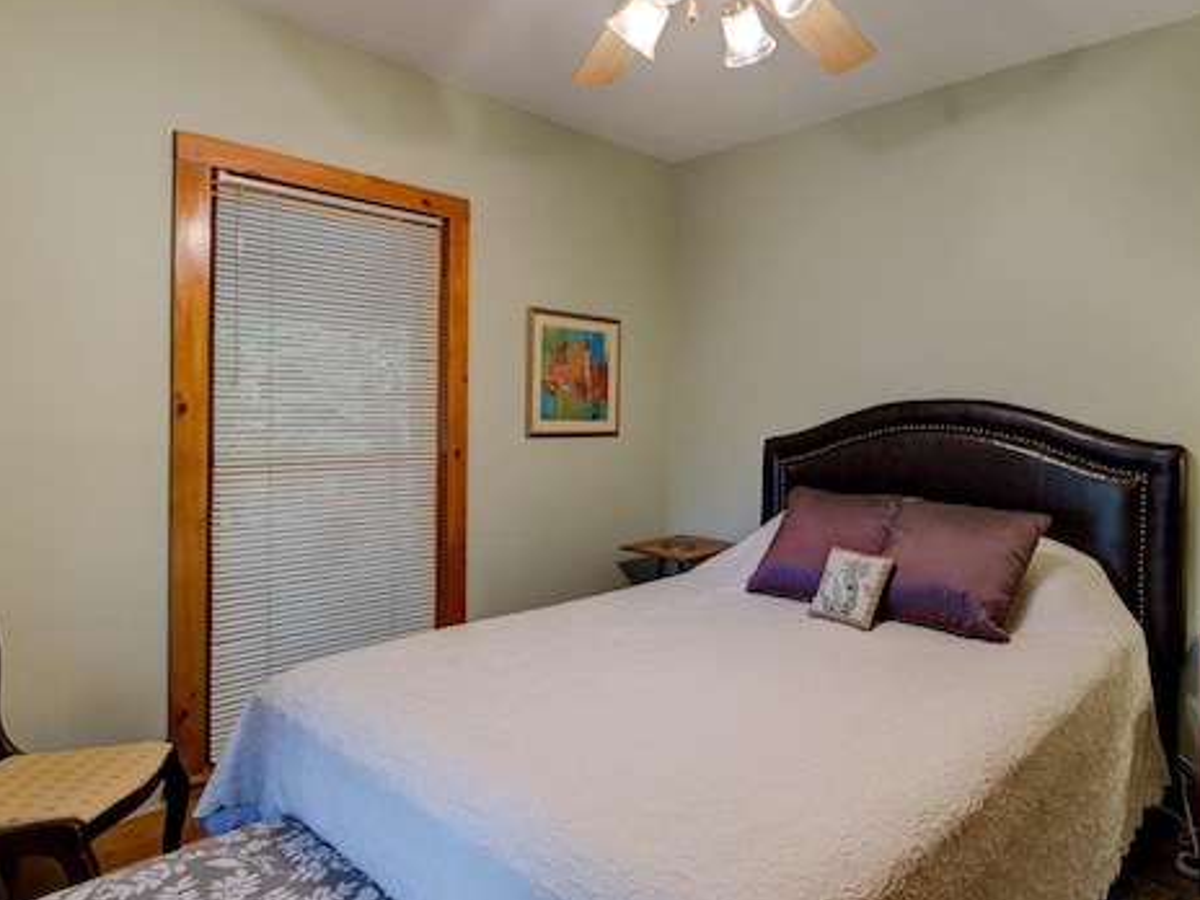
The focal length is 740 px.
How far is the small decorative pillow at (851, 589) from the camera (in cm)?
235.4
